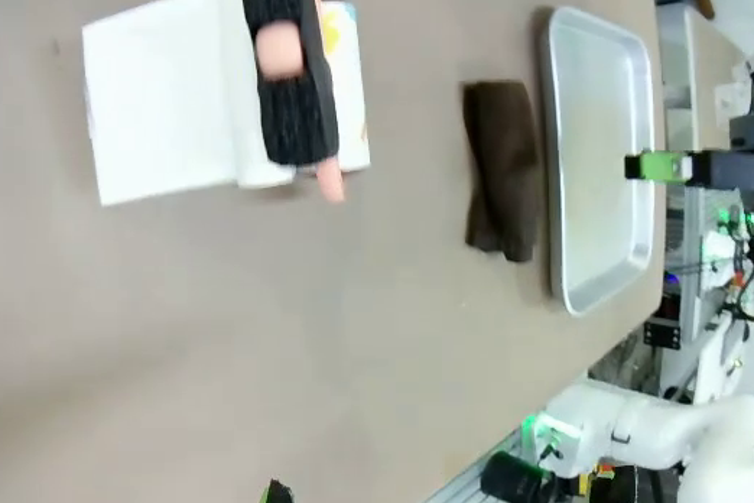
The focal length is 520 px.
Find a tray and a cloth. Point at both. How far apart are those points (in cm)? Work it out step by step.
Tray: at (601, 152), depth: about 62.3 cm
Cloth: at (501, 168), depth: about 44.5 cm
Gap in the image plane: about 19.2 cm
Depth gap = 62.3 - 44.5 = 17.8 cm
Distance = sqrt(gap in the image plane^2 + depth gap^2) = sqrt(19.2^2 + 17.8^2) = 26.2 cm
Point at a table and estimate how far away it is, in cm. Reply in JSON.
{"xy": [223, 341], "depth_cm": 32.2}
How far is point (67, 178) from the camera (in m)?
0.235
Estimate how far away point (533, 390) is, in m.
0.608
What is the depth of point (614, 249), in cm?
69.7
